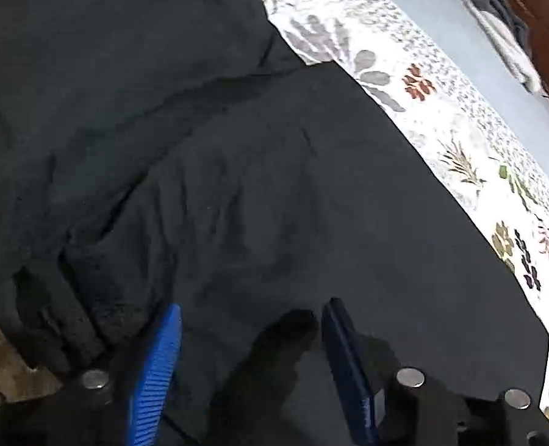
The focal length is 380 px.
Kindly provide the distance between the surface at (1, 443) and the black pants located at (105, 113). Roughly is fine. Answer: about 148 millimeters
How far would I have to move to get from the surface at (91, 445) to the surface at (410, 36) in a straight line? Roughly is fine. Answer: about 676 millimeters
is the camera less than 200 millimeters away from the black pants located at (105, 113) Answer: yes
